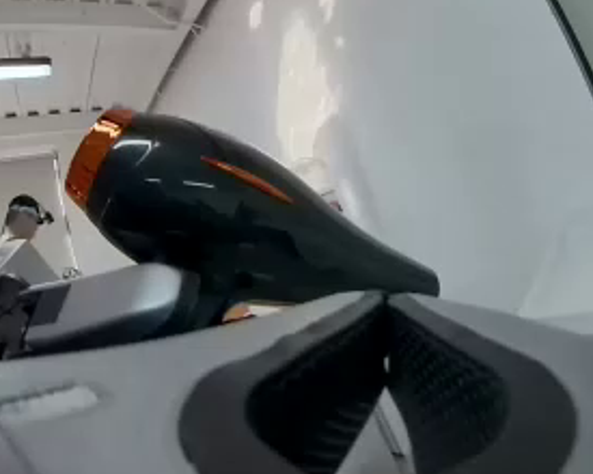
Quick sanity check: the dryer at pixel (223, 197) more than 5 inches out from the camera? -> yes
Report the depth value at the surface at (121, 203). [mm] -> 169 millimeters
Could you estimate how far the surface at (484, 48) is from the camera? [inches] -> 31 inches
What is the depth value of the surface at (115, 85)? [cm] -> 320 centimeters
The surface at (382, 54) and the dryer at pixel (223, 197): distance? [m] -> 1.22 meters
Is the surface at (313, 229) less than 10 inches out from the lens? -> yes
